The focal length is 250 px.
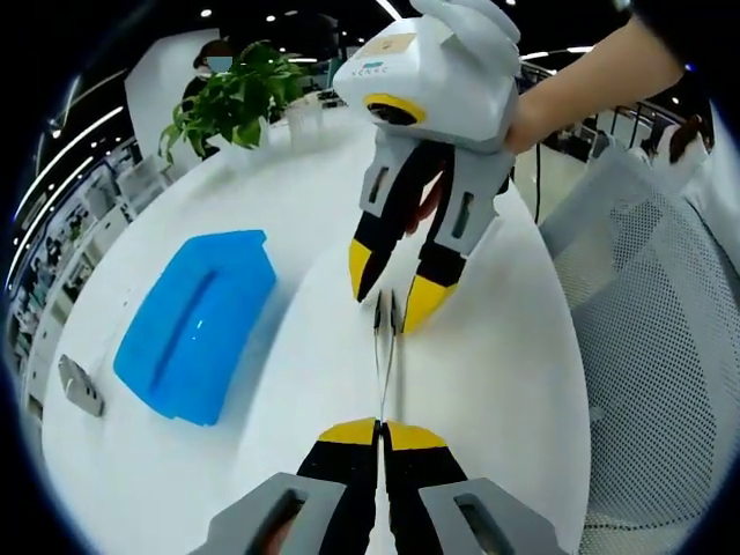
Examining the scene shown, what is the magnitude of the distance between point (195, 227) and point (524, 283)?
1.614 ft

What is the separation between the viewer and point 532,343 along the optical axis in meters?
0.166

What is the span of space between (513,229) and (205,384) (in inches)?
13.39

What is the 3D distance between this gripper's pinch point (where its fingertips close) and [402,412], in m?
0.032

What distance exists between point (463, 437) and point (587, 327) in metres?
0.162

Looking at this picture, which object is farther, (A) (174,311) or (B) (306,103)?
(B) (306,103)

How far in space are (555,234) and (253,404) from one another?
0.355m

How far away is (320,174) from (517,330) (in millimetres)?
390

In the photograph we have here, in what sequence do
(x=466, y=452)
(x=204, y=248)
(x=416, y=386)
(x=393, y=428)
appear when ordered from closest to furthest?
(x=393, y=428) → (x=466, y=452) → (x=416, y=386) → (x=204, y=248)

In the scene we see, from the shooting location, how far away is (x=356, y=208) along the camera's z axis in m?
0.293

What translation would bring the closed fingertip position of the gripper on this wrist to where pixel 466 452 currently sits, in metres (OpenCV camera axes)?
(0.048, 0.035, 0.008)

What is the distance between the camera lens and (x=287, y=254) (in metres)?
0.245

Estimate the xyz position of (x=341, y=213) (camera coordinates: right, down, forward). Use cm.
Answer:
(-5.2, -11.0, 28.7)

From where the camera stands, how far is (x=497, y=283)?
20.5 cm

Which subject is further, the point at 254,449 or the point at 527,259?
the point at 527,259

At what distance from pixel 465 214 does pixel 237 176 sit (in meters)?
0.574

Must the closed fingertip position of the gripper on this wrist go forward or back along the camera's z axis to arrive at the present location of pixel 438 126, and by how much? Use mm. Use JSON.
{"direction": "back", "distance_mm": 35}

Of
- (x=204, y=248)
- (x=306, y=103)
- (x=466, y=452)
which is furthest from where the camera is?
(x=306, y=103)

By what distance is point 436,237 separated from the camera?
0.427 feet

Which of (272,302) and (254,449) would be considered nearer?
(254,449)

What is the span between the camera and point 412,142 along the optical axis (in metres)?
0.123

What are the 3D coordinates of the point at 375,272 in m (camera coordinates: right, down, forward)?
(-0.006, -0.021, 0.176)

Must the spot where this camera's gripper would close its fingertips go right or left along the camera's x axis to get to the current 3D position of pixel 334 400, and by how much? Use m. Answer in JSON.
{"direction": "left", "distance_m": 0.036}

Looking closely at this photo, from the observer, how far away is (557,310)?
183mm

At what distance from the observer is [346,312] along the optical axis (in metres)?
0.194

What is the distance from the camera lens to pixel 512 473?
11.0cm

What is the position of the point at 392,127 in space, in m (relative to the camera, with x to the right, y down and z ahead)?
(0.005, -0.092, 0.106)
